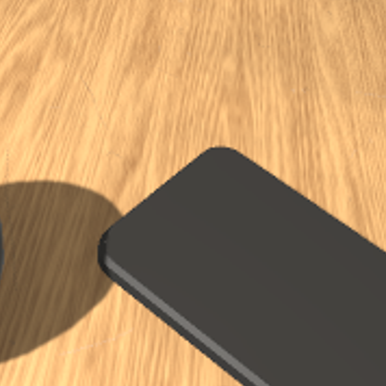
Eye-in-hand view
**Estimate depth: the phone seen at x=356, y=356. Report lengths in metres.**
Roughly 0.165m from the viewpoint.

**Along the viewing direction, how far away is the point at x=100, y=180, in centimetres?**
About 20.0cm from the camera.

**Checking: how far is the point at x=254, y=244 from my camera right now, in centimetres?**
The camera is 18.5cm from the point at x=254, y=244.

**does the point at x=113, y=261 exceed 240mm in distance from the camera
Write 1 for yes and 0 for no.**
0

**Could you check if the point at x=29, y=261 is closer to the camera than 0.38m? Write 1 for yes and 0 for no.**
1

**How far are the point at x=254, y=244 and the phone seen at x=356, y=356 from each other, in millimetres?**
Estimated: 46mm.

